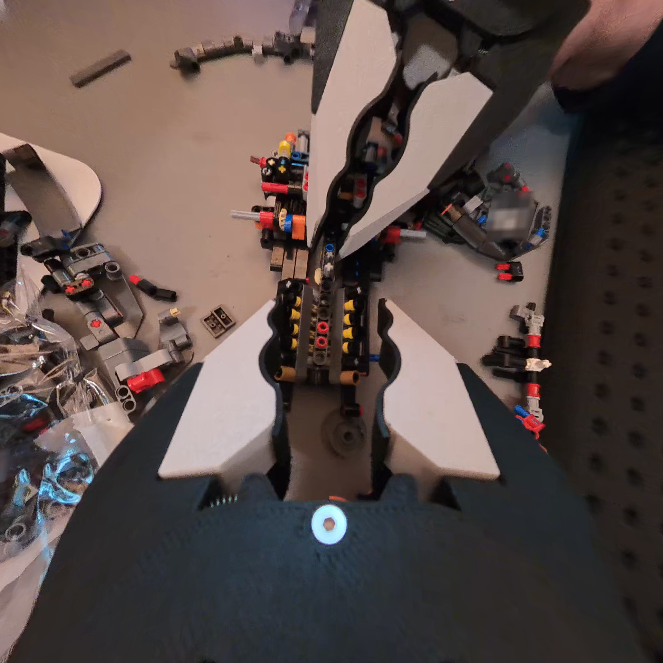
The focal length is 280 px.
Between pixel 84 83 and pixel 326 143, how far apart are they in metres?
0.231

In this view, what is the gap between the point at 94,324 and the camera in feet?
0.504

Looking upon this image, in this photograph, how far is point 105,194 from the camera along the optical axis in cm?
19.8

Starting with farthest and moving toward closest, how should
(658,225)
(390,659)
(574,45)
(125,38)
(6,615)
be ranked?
(125,38)
(658,225)
(574,45)
(6,615)
(390,659)

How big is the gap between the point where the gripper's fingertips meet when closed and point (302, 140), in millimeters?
124

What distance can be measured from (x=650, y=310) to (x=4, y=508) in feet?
1.273

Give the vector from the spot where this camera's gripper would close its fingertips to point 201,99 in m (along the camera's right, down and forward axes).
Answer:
(-0.104, -0.170, 0.070)

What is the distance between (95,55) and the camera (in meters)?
0.223

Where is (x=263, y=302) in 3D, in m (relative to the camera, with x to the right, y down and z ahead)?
(-0.046, -0.020, 0.190)

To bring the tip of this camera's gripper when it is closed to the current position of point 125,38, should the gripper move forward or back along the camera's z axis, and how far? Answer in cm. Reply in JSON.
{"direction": "forward", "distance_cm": 7.8}

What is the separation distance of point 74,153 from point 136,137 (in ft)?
0.145

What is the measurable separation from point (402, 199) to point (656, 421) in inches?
8.11

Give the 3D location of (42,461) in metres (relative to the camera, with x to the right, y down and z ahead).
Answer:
(-0.143, 0.064, 0.138)

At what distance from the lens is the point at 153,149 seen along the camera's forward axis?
8.23 inches

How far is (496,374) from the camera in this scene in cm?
18.6

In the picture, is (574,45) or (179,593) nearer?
(179,593)

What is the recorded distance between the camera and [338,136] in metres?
0.131

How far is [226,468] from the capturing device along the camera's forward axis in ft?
0.203

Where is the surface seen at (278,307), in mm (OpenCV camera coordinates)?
(-24, -11, 125)

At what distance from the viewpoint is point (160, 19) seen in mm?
237

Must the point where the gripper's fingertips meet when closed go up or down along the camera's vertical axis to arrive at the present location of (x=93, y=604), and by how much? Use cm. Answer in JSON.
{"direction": "down", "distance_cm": 5.6}

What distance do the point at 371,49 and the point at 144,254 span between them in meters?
0.175

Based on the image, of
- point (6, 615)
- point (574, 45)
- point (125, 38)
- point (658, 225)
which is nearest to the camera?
point (6, 615)

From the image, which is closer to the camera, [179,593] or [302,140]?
[179,593]

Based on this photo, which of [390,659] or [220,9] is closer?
[390,659]

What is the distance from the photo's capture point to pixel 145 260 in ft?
0.622

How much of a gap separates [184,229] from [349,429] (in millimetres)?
176
